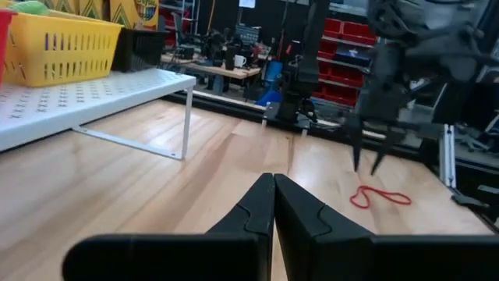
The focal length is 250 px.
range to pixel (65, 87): 22.2 centimeters
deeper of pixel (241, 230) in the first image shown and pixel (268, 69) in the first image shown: pixel (268, 69) in the first image shown
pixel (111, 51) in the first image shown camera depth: 27.0 centimeters
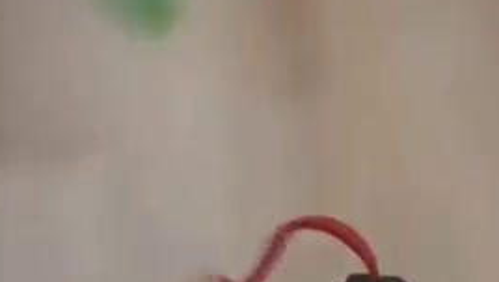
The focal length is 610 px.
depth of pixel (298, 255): 22.5 centimeters
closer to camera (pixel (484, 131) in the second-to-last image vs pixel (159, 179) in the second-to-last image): pixel (159, 179) in the second-to-last image
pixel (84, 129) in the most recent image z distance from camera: 23.6 centimeters
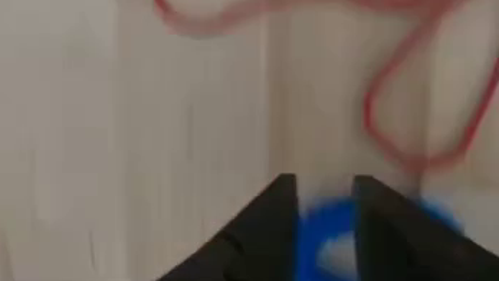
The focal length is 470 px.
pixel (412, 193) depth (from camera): 13.6 centimeters
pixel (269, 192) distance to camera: 9.5 centimeters
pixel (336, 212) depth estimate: 13.8 centimeters
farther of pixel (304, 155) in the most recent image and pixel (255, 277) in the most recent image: pixel (304, 155) in the most recent image
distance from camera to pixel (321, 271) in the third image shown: 14.2 centimeters
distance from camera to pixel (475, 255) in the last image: 6.5 centimeters
